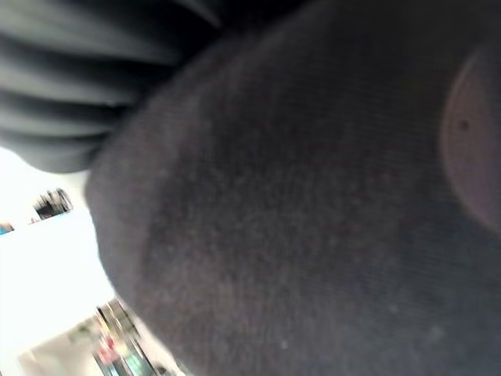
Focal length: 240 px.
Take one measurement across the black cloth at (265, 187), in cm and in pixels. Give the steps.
Actual span ~ 8.8 cm
Endpoints: (88, 187), (453, 187)
Span in the image = 453 - 88 = 365 px
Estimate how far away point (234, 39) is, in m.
0.050
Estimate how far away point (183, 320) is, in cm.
6.0
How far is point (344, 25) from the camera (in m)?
0.047
